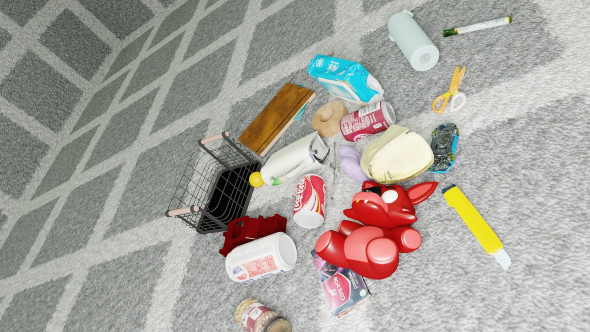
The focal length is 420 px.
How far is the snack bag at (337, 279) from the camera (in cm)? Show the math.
Edges: (314, 249), (340, 317)
Actual size parallel to the image plane ≈ 13.1 cm
Size in the image = sqrt((340 - 314)^2 + (317 - 249)^2) = 73 px
Depth = focal length * actual size / size in the image = 420 * 13.1 / 73 = 75.4 cm
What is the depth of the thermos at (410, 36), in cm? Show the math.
Edges: (393, 14), (432, 67)
Actual size parallel to the image plane ≈ 15.7 cm
Size in the image = sqrt((432 - 393)^2 + (67 - 14)^2) = 66 px
Depth = focal length * actual size / size in the image = 420 * 15.7 / 66 = 99.9 cm
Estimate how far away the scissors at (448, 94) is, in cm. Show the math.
Edges: (465, 66), (435, 112)
Actual size parallel to the image plane ≈ 11.1 cm
Size in the image = sqrt((465 - 435)^2 + (112 - 66)^2) = 55 px
Depth = focal length * actual size / size in the image = 420 * 11.1 / 55 = 84.8 cm
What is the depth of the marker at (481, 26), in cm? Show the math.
Edges: (442, 34), (511, 19)
Actual size parallel to the image plane ≈ 15.6 cm
Size in the image = sqrt((511 - 442)^2 + (34 - 19)^2) = 71 px
Depth = focal length * actual size / size in the image = 420 * 15.6 / 71 = 92.3 cm
